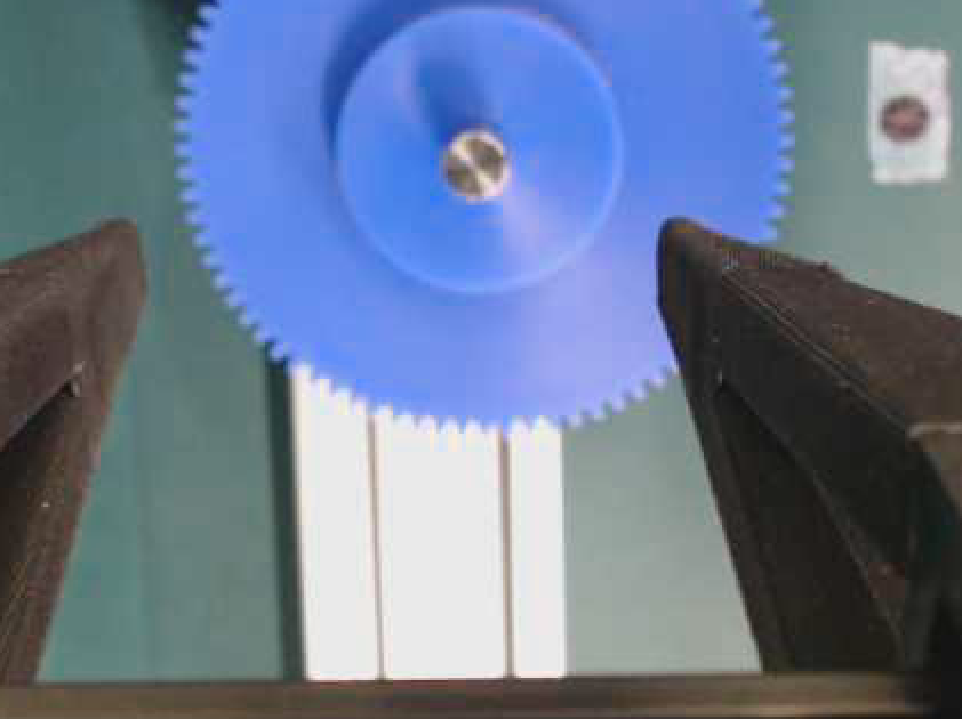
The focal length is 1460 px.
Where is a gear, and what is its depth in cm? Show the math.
Location: (483, 60)
Edge pixels: (179, 131), (784, 131)
Span in the image = 784 - 179 = 605 px
Physical span ≈ 12.0 cm
Depth = focal length × physical span / span in the image = 1460 × 12.0 / 605 = 29.0 cm
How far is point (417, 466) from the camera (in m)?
0.329
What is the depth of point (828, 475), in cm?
11.8
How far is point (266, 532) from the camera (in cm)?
36.1
